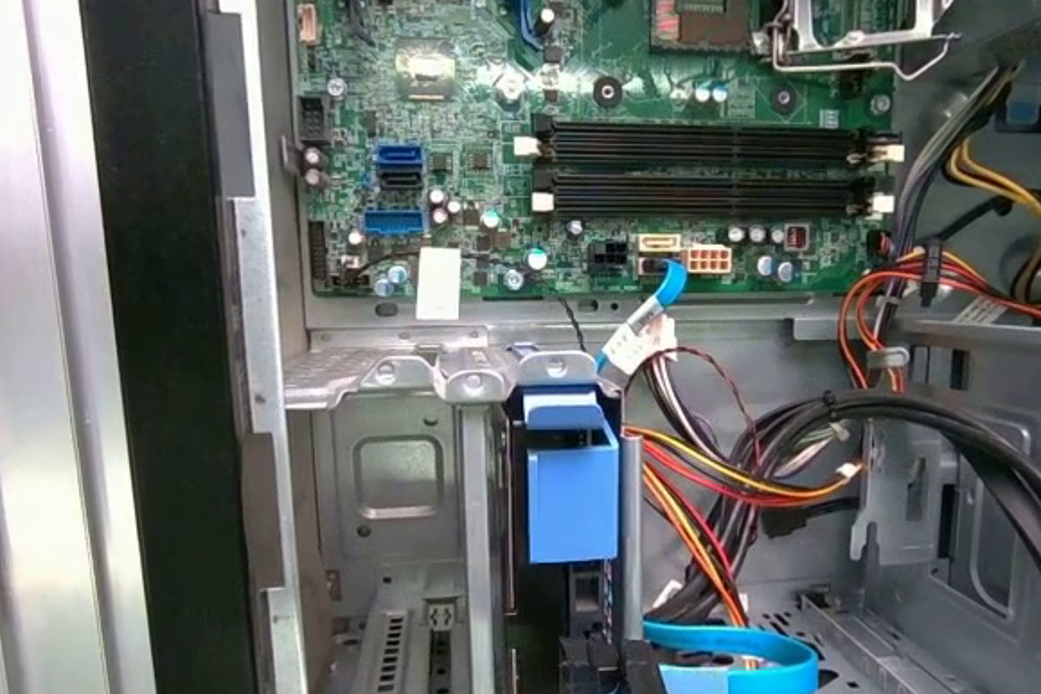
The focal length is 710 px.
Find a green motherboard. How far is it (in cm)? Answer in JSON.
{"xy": [457, 76], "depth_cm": 27.5}
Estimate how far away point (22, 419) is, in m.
0.13
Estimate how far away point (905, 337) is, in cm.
29.5
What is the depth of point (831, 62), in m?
0.29
